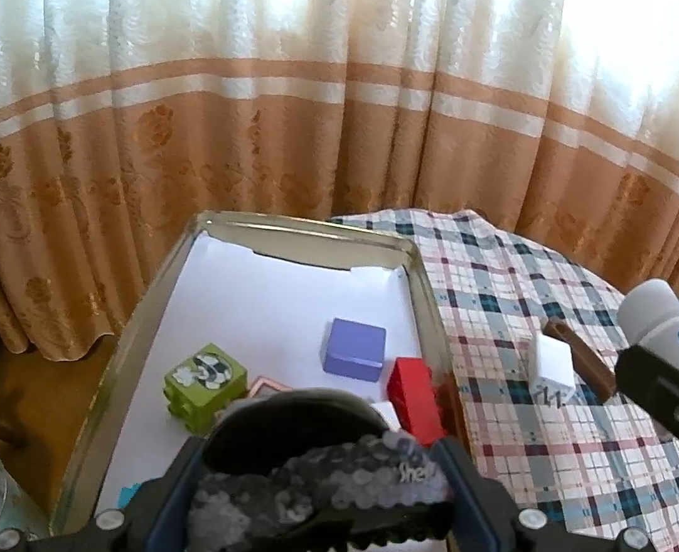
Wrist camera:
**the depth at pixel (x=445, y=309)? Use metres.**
approx. 0.344 metres

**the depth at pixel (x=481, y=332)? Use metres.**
approx. 0.325 metres

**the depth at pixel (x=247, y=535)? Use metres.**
approx. 0.071 metres

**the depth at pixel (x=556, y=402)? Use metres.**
approx. 0.265 metres

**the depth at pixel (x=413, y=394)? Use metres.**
approx. 0.212 metres

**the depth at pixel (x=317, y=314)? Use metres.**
approx. 0.300 metres

